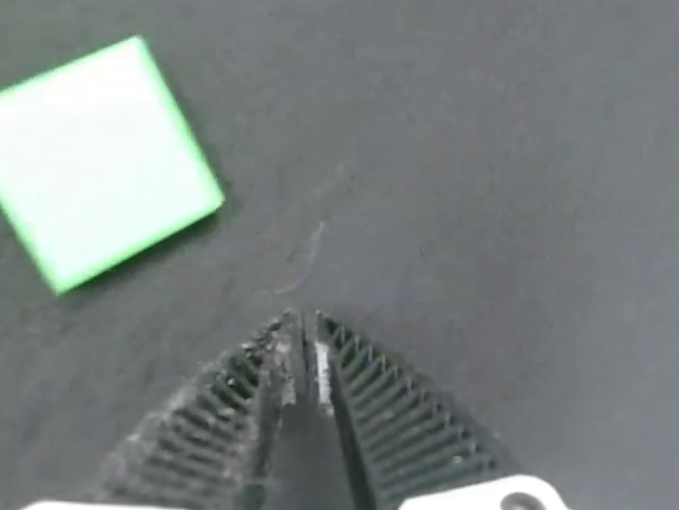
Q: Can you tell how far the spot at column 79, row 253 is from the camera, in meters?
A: 0.114 m, roughly.
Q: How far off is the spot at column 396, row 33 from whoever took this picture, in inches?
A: Close to 5.8 in.
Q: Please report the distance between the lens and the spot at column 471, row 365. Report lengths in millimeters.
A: The camera is 161 mm from the spot at column 471, row 365.
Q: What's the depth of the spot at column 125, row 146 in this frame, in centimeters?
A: 11.6 cm or so.
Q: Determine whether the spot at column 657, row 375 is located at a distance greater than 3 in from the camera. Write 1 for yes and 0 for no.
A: 1
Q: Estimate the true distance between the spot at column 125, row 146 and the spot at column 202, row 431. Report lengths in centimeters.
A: About 6.0 cm, straight-line.
